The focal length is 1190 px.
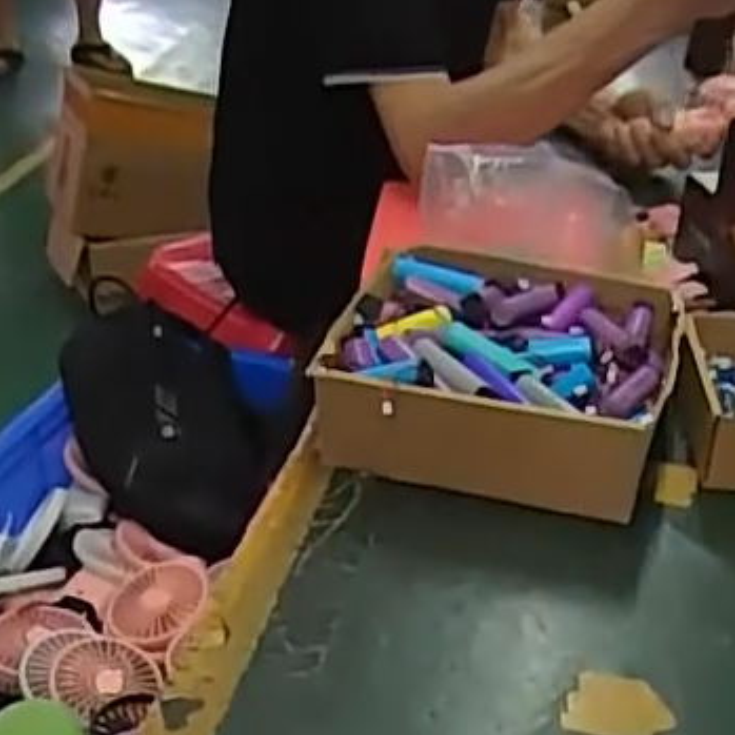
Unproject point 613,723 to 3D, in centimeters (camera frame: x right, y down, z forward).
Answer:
(12.2, 17.5, 56.7)

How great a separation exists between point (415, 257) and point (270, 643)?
334 millimetres

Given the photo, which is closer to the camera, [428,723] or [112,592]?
[428,723]

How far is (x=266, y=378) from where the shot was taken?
3.843ft

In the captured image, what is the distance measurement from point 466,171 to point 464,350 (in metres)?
0.160

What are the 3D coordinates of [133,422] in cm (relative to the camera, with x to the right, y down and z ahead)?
(-22.2, 5.3, 114.3)

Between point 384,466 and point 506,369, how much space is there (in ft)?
0.324

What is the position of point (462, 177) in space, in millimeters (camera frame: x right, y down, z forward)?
(67, -131, 859)

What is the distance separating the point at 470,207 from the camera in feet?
2.856

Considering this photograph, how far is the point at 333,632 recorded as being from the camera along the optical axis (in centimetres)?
60.6

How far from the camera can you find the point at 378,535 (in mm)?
696

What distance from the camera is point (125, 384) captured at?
1.155m

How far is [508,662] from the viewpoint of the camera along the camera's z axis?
0.602 m

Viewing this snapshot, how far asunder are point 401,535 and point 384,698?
14.0cm

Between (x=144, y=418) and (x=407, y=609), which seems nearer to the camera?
(x=407, y=609)

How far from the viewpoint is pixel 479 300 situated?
0.804 meters

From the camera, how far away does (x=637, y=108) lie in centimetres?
113.8

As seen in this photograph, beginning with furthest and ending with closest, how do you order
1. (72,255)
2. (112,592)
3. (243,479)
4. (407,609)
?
(72,255) > (243,479) > (112,592) > (407,609)

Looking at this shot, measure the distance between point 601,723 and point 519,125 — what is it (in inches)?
23.56

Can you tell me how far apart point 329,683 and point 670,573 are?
0.220m

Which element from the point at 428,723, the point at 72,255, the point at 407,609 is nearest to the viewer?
the point at 428,723

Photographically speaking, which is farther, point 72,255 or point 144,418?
point 72,255

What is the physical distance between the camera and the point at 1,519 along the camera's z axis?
1.052 metres
